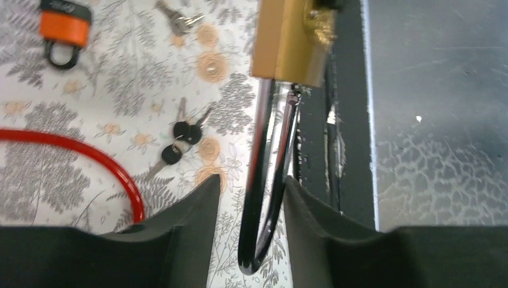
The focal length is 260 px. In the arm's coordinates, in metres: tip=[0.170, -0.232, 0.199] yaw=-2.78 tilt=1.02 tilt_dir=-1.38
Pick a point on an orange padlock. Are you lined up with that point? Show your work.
Orange padlock: at (63, 30)
Going straight down, the gripper lands at: (213, 179)
Offset right in the picture ≈ -0.167 m
Offset up in the picture ≈ 0.157 m
Picture right, in the arm's axes = (cos(yaw), sin(yaw)) = (cos(-2.78), sin(-2.78)) = (-0.935, -0.354)
Picture up, in the arm's axes = (-sin(yaw), cos(yaw)) = (0.354, -0.935)
Move = offset right × picture right + offset up × picture up = -0.167 × (-0.935, -0.354) + 0.157 × (0.354, -0.935) = (0.212, -0.088) m
New position = tip + move = (0.170, -0.232) + (0.212, -0.088) = (0.382, -0.320) m
Length of the move = √(0.212² + (-0.088)²) = 0.230 m
Lined up (within 0.02 m)? 0.230 ≥ 0.02, so no
